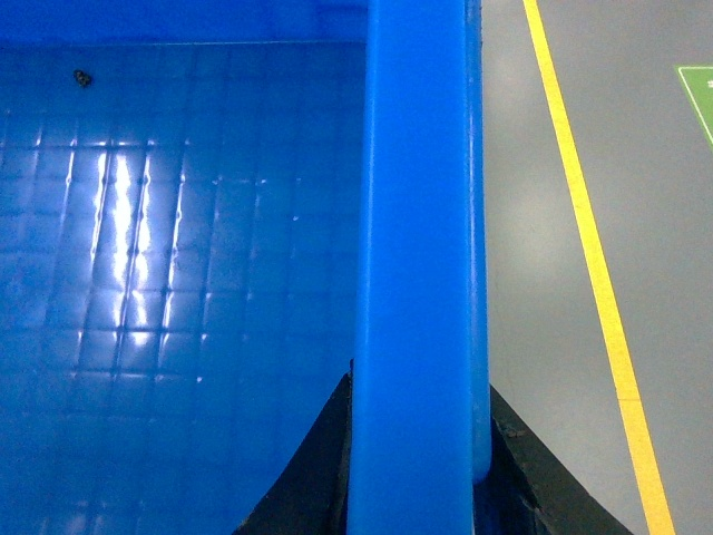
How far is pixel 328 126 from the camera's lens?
0.800ft

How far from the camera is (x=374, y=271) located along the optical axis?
0.066 meters

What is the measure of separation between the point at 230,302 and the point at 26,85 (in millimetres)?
182

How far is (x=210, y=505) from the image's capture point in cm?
21.2

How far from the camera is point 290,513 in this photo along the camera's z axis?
0.061 m

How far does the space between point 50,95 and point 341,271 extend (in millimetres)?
205

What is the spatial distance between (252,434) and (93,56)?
241 millimetres

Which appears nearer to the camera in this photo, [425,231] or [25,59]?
[425,231]

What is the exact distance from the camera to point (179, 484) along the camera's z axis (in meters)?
0.214

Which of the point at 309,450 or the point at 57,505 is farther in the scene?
the point at 57,505

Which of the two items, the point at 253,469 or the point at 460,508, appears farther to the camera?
the point at 253,469

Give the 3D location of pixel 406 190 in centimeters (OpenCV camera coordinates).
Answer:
(0.6, -1.3, 6.8)

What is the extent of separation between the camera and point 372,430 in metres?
0.061

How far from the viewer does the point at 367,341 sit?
0.212 ft

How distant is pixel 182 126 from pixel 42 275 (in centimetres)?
11.1

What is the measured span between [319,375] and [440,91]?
0.548 ft

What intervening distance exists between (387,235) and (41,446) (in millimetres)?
245

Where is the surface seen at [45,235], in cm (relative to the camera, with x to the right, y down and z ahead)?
(-17.7, -2.3, 24.6)

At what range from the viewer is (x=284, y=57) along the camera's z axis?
25.6 centimetres

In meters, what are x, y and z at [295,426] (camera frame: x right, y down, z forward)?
(-0.033, 0.072, 0.214)

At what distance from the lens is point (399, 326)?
0.065 m
